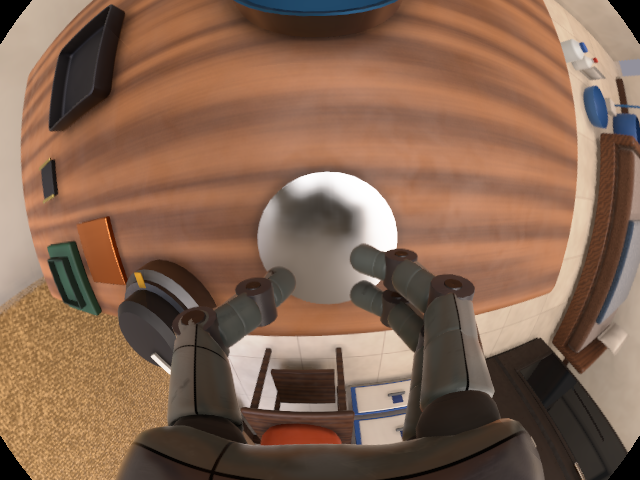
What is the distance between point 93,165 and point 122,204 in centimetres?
7.4

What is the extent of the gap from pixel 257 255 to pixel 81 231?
10.07 inches

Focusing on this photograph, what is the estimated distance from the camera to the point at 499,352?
1.315 m

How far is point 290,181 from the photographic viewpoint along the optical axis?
167 mm

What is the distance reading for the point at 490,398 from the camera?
0.029m

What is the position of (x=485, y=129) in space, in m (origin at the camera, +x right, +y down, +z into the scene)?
(0.148, -0.099, 0.147)

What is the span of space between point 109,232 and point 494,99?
417mm

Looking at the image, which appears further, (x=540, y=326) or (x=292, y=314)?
(x=540, y=326)

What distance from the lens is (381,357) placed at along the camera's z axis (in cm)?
125.7

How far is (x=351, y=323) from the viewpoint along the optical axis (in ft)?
0.689

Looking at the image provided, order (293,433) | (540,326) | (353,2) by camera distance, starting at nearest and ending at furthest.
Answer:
(353,2) < (293,433) < (540,326)

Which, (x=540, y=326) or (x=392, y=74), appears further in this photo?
(x=540, y=326)

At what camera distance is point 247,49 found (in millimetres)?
130

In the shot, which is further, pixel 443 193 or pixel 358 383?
pixel 358 383

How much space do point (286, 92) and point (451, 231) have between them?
0.589ft

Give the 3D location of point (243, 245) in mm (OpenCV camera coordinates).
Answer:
(-65, 5, 185)

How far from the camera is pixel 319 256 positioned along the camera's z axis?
6.94 inches

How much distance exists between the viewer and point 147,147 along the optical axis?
15.5cm

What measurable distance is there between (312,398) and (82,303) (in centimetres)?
137.4

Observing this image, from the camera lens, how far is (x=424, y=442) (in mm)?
25

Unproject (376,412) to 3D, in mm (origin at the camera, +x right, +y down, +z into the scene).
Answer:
(348, 1064, 1079)

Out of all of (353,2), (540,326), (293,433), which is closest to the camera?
(353,2)

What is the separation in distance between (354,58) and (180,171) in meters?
0.171
